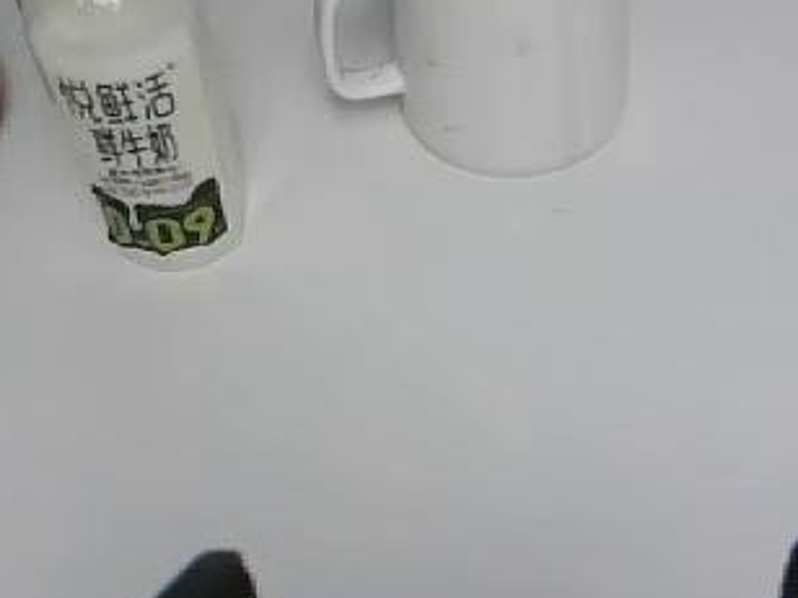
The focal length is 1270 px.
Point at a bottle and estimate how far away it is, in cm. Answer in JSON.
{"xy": [112, 27], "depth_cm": 37.8}
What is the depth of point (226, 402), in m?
0.415
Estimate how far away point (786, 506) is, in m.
0.389
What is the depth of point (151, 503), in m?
0.392
